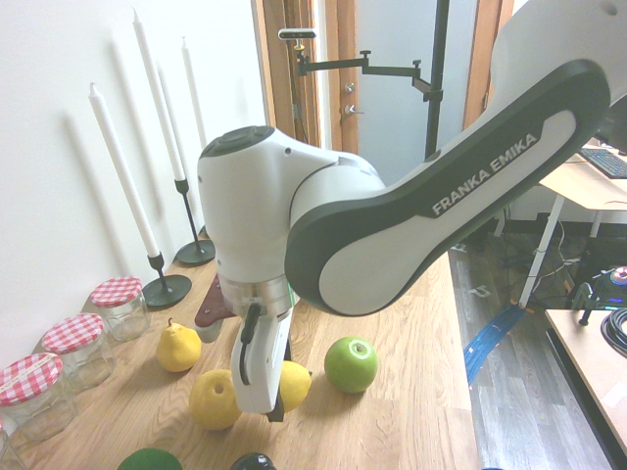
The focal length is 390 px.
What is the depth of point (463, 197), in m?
0.266
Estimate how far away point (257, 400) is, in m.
0.372
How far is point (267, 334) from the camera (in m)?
0.379
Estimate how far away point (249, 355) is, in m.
0.355
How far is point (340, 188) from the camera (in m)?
0.308
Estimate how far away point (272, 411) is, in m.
0.476
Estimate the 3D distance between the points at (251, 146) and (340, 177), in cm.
7.8
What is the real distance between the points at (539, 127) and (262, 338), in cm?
28.7
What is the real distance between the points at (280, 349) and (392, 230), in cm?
22.6
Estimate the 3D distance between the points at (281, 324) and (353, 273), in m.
0.197
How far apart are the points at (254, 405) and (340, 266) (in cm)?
19.5
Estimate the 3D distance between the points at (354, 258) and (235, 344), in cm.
17.0
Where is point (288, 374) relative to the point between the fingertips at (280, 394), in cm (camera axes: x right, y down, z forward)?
0.9, -1.8, 2.3
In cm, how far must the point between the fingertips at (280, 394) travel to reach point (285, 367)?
3.4
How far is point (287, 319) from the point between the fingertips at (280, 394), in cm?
11.9
